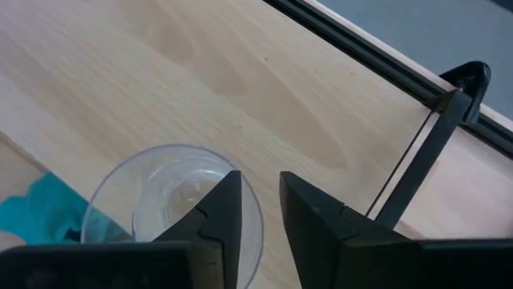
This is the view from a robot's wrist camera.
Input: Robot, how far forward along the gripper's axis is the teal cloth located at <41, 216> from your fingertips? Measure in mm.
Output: roughly 124 mm
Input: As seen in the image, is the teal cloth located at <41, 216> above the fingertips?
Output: no
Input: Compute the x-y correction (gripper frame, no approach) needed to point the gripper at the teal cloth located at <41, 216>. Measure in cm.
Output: left: 20.4 cm, then down: 11.1 cm
